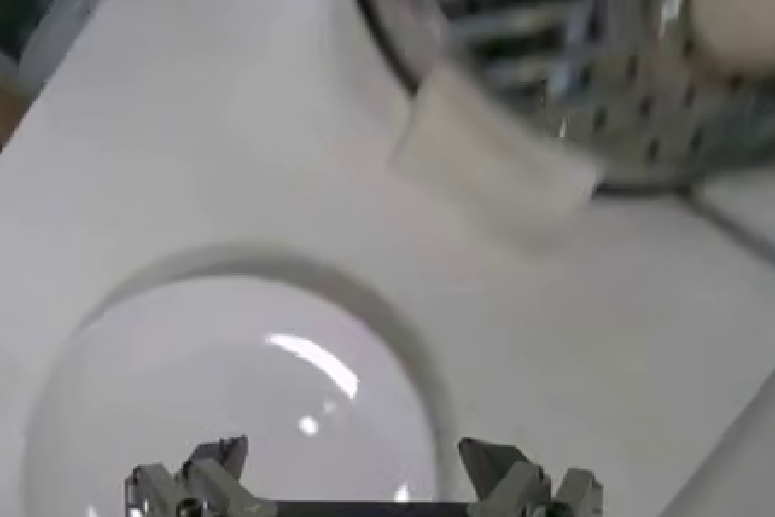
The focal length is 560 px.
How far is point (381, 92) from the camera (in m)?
0.421
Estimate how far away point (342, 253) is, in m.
0.432
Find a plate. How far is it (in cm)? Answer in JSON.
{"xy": [222, 355], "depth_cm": 42.6}
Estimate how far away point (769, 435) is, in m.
0.434
